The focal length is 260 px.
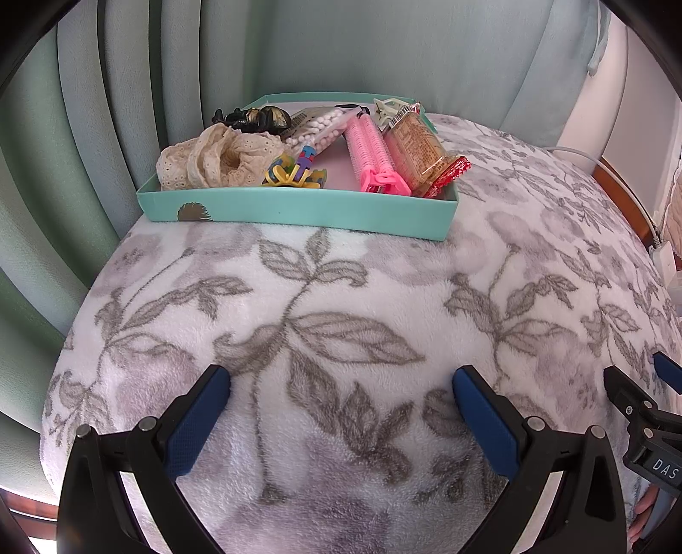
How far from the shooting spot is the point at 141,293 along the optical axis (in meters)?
0.13

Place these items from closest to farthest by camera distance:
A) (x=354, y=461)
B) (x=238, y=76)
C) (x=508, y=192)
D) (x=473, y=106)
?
(x=354, y=461)
(x=508, y=192)
(x=238, y=76)
(x=473, y=106)

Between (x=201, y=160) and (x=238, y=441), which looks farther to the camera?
(x=201, y=160)

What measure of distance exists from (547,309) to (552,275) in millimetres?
35

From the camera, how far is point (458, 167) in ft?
0.43

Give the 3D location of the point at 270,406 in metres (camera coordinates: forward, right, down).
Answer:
(0.095, -0.029, 0.052)

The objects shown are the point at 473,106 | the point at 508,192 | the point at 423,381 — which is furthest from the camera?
the point at 473,106

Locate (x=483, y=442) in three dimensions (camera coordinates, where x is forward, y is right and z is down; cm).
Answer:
(6.9, 5.0, 5.7)

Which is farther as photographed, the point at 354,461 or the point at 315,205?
the point at 315,205

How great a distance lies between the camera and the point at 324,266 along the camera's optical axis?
143mm

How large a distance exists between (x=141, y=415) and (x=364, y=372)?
110 millimetres

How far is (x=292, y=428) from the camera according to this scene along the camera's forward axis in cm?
9.0

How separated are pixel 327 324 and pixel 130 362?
11.0 centimetres

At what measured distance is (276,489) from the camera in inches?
2.86

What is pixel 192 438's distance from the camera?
0.06 m

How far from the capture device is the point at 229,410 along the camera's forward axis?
93mm

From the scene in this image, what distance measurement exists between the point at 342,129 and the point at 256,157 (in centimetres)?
7.1

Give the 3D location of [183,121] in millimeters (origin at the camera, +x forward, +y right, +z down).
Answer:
(210, -167, -170)

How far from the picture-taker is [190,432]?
6.4 centimetres

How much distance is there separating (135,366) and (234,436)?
0.224 feet

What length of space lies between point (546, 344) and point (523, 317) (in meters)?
0.02

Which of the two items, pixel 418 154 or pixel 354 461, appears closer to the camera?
pixel 354 461

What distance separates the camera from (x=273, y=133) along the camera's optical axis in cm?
19.0
